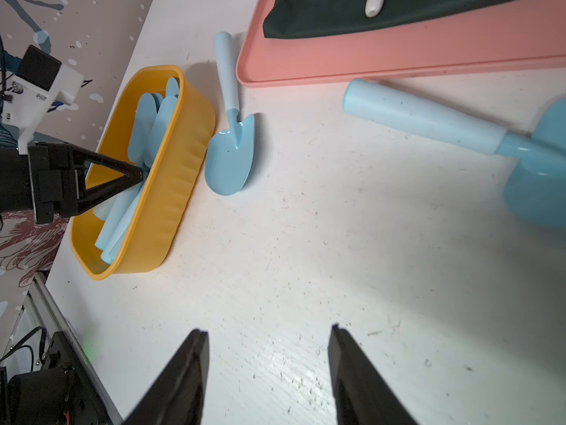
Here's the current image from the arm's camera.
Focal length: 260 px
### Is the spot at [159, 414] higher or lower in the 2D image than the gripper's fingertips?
Lower.

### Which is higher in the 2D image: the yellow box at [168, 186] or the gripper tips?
The yellow box at [168, 186].

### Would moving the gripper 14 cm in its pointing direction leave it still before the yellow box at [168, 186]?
Yes.

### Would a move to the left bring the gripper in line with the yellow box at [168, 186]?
Yes.

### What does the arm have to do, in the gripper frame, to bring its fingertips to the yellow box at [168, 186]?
Left by 11.1 cm, down by 4.0 cm, forward by 20.3 cm.

